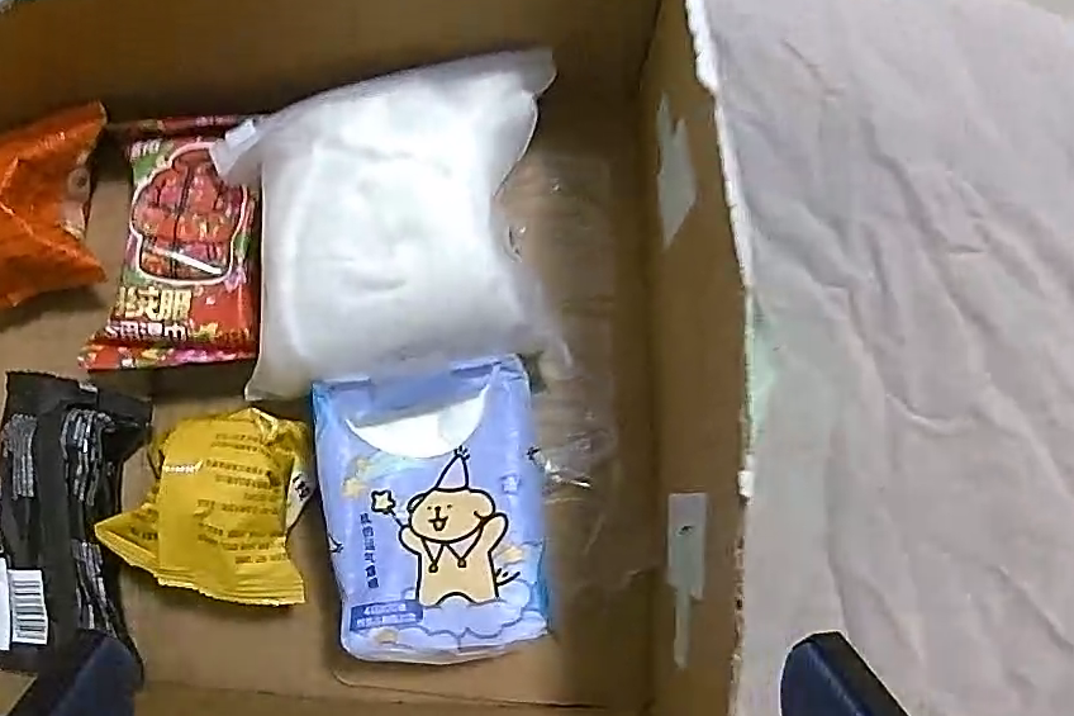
In the image, which direction should the black packet at (70, 436) be nudged to increase its distance from the blue tissue pack at (429, 475), right or left?
a: right
b: left
Answer: b
If I tell someone standing where the camera is to look right of the black packet at (70, 436) to find the blue tissue pack at (429, 475), is that correct advice?
a: no
b: yes
Answer: b
